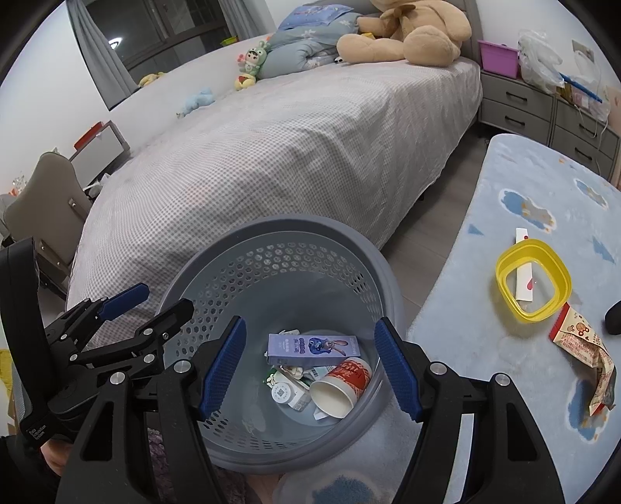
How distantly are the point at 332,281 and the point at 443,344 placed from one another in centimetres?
17.9

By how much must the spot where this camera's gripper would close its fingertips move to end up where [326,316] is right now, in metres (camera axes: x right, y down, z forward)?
(0.024, 0.056, 0.253)

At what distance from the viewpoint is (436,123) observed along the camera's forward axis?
588 millimetres

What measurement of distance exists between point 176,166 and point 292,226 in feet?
1.059

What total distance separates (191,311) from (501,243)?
0.295m

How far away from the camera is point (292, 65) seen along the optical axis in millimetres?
1034

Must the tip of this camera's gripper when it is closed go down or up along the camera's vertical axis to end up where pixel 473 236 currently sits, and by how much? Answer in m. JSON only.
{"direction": "up", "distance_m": 0.061}

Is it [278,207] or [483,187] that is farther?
[278,207]

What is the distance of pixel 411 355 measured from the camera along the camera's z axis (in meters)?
0.083

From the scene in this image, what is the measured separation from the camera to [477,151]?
0.962 m

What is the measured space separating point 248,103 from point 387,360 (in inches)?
31.23

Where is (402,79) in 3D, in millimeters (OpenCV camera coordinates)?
(246, -487, 472)

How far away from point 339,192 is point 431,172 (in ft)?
1.514

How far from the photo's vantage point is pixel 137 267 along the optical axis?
0.872ft

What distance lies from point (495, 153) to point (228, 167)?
43.1cm

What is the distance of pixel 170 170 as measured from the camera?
39.7 cm

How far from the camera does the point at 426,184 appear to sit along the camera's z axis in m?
0.708

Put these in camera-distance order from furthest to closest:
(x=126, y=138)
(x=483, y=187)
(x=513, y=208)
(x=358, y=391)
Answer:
(x=126, y=138) → (x=358, y=391) → (x=483, y=187) → (x=513, y=208)

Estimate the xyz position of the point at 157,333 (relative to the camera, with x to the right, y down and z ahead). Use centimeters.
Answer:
(-9.9, 4.8, 12.6)

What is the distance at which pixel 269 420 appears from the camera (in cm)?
33.8

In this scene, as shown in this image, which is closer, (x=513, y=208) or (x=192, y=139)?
(x=513, y=208)

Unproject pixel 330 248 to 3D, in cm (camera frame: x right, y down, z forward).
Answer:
(2.1, -1.2, 26.0)

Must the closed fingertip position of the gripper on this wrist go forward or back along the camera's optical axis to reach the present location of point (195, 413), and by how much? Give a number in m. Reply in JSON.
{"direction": "back", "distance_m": 0.071}

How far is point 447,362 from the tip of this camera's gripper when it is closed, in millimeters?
110

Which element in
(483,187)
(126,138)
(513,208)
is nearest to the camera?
(513,208)

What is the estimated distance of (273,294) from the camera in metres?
0.360

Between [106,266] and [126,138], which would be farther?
[126,138]
